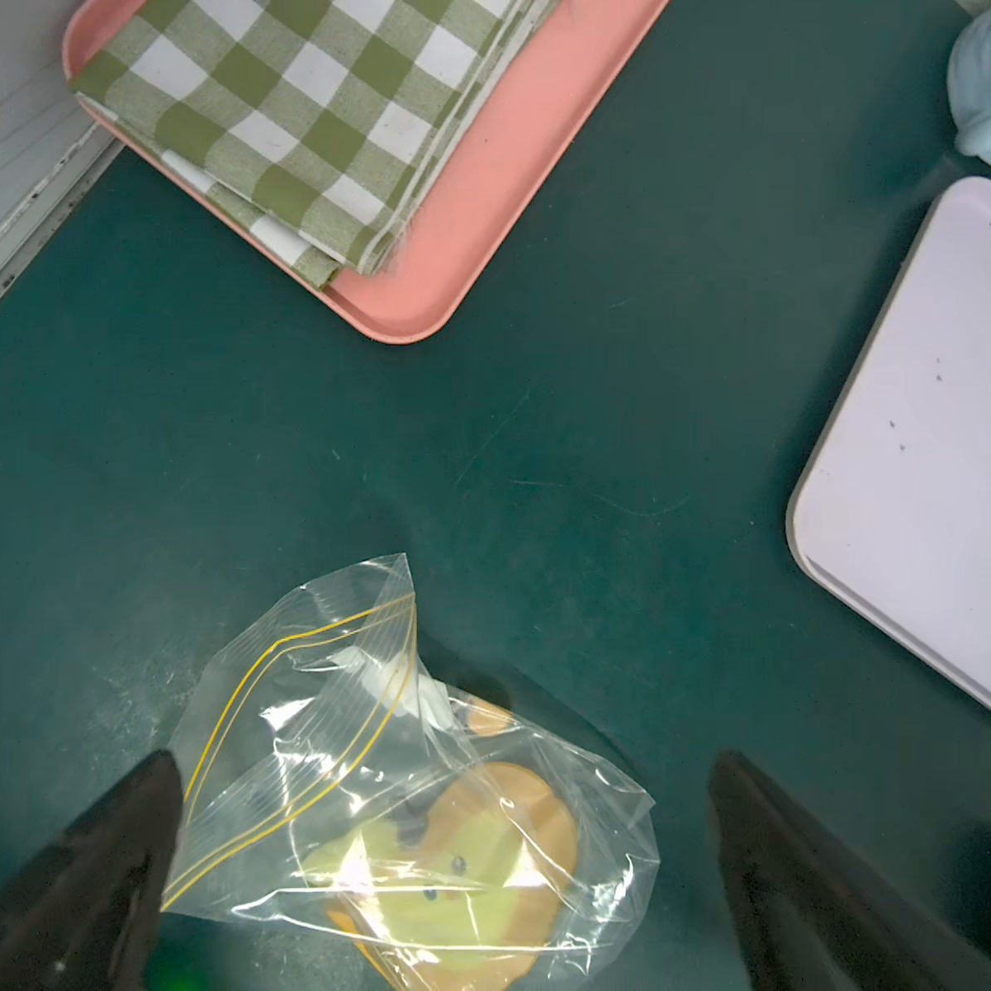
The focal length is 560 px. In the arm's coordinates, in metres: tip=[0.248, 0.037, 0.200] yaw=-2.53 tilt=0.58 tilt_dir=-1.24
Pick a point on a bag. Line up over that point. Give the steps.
Bag: pixel (398, 820)
Spot straight below the gripper: (376, 619)
Gap right in the picture ≈ 0.011 m
Gap up in the picture ≈ -0.090 m
Picture right, in the arm's axes = (cos(yaw), sin(yaw)) = (cos(-2.53), sin(-2.53)) = (-0.819, -0.574)
Picture up, in the arm's axes = (-sin(yaw), cos(yaw)) = (0.574, -0.819)
Move = gap right · picture right + gap up · picture up = 0.011 · (-0.819, -0.574) + (-0.090) · (0.574, -0.819) = (-0.061, 0.067) m
Target = tip + move = (0.248, 0.037) + (-0.061, 0.067) = (0.187, 0.104) m
Distance to move = √((-0.061)² + 0.067²) = 0.091 m
Lined up to begin with (within 0.02 m)? 0.091 ≥ 0.02, so no
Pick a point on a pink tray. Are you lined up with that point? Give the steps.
Pink tray: pixel (398, 304)
Spot straight below the gripper: (376, 619)
Gap right in the picture ≈ 0.011 m
Gap up in the picture ≈ 0.151 m
Picture right, in the arm's axes = (cos(yaw), sin(yaw)) = (cos(-2.53), sin(-2.53)) = (-0.819, -0.574)
Picture up, in the arm's axes = (-sin(yaw), cos(yaw)) = (0.574, -0.819)
Move = gap right · picture right + gap up · picture up = 0.011 · (-0.819, -0.574) + 0.151 · (0.574, -0.819) = (0.078, -0.130) m
Target = tip + move = (0.248, 0.037) + (0.078, -0.130) = (0.326, -0.093) m
Distance to move = √(0.078² + (-0.130)²) = 0.152 m
Lined up (within 0.02 m)? 0.152 ≥ 0.02, so no
